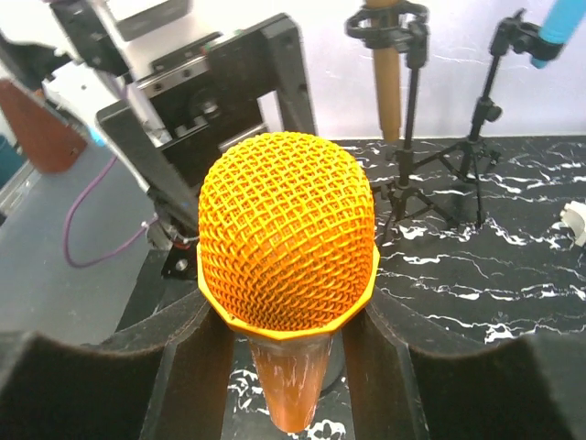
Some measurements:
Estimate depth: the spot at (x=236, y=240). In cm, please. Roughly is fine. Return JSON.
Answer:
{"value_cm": 8}
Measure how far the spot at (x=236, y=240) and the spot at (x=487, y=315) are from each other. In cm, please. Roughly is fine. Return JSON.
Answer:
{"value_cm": 50}
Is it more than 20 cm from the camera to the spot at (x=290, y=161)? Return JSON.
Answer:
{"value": false}
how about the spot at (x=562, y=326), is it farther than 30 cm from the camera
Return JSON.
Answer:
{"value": true}
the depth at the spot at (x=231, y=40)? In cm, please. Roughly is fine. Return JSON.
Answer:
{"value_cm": 22}
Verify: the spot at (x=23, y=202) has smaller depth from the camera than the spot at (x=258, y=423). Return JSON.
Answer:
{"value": false}
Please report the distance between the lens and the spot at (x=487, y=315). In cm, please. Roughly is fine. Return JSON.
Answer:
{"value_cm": 48}
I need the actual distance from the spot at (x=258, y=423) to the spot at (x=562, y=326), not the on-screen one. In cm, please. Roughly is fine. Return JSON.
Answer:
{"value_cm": 40}
